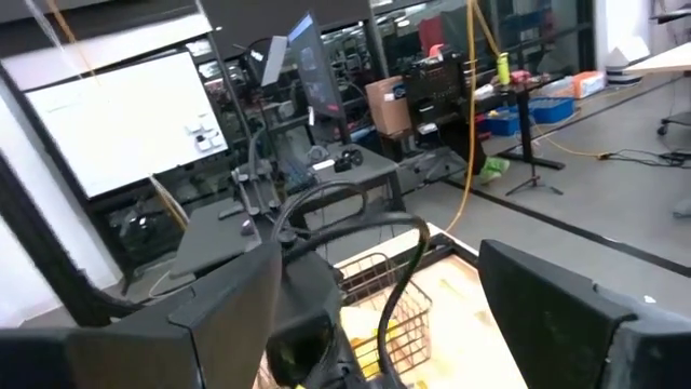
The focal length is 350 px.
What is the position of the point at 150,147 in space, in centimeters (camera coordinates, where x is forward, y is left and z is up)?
(314.2, 181.0, 44.1)

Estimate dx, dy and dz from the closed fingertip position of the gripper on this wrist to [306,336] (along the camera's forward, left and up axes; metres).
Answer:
(0.112, 0.039, -0.070)

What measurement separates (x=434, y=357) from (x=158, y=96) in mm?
3291

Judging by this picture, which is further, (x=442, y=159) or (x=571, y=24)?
(x=571, y=24)

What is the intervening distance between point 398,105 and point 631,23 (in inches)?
160.98

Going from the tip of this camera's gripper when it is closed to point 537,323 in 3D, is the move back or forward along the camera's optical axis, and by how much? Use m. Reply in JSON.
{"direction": "back", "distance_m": 0.030}

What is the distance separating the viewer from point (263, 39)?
344.4 cm

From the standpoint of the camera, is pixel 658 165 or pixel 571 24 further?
pixel 571 24

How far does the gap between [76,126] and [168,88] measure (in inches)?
31.35

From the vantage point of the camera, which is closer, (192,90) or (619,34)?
(192,90)

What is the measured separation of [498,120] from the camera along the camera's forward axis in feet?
14.71

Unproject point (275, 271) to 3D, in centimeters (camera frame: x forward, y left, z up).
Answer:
(10.0, 2.1, -2.1)

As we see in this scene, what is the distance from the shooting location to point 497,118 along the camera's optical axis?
4516 millimetres

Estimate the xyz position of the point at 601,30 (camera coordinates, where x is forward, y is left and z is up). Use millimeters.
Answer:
(4591, -3318, 2192)

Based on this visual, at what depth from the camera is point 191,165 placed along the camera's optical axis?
3.44m

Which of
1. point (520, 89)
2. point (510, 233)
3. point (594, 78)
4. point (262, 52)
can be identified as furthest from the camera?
point (594, 78)

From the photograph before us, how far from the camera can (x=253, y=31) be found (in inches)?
133.41

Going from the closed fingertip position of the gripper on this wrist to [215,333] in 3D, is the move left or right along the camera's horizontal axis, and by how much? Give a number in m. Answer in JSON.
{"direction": "left", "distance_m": 0.036}

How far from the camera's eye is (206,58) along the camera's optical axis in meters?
3.31

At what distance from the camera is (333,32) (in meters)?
3.57

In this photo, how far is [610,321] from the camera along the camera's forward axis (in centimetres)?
6.0

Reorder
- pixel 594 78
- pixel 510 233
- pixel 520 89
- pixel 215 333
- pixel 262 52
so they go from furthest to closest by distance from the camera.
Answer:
pixel 594 78 → pixel 262 52 → pixel 520 89 → pixel 510 233 → pixel 215 333

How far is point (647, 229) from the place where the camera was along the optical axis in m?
2.07

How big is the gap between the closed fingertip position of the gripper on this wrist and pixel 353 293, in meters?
0.73

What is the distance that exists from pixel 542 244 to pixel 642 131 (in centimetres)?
212.4

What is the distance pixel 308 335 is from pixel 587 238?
243.8 centimetres

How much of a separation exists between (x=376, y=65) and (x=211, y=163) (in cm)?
195.2
